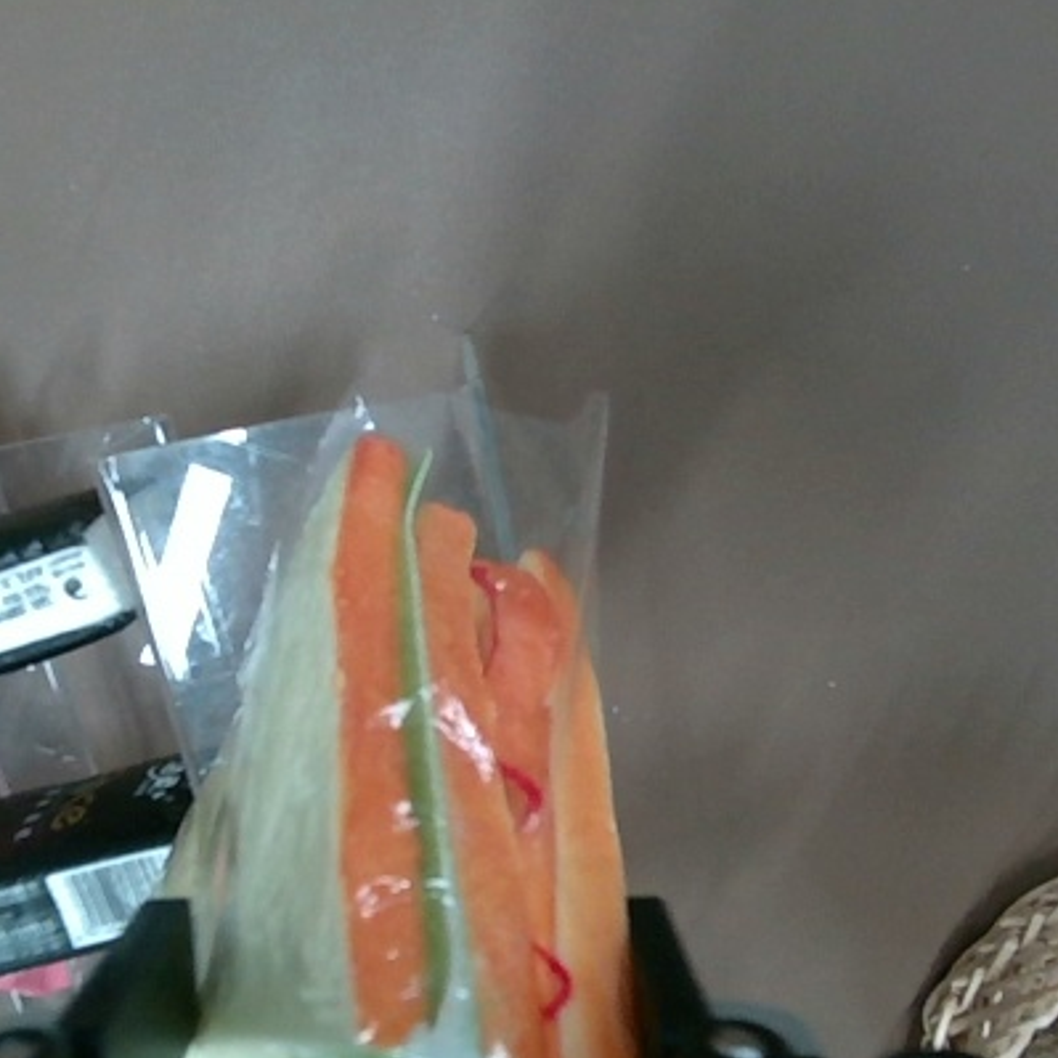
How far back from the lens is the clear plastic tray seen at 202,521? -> Close to 21.2cm.
